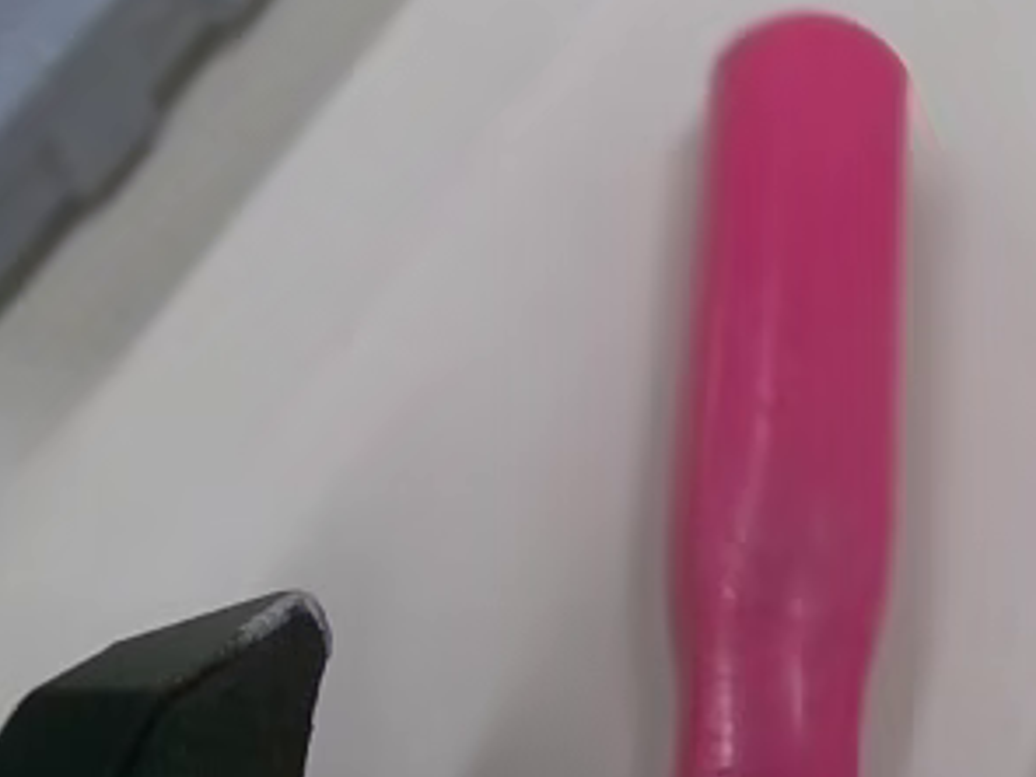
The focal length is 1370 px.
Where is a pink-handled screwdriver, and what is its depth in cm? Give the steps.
Location: (778, 505)
Edge pixels: (683, 694), (857, 704)
Apparent size = sqrt((857 - 683)^2 + (704 - 694)^2) = 174 px
Actual size: about 1.5 cm
Depth = focal length * actual size / apparent size = 1370 * 1.5 / 174 = 11.8 cm
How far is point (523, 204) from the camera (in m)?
0.143
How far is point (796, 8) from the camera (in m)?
0.154
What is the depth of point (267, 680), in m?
0.090
